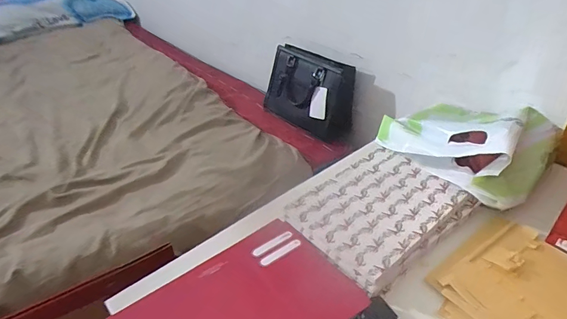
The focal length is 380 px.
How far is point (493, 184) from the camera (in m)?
0.576
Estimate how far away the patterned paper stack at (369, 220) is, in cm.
58.9
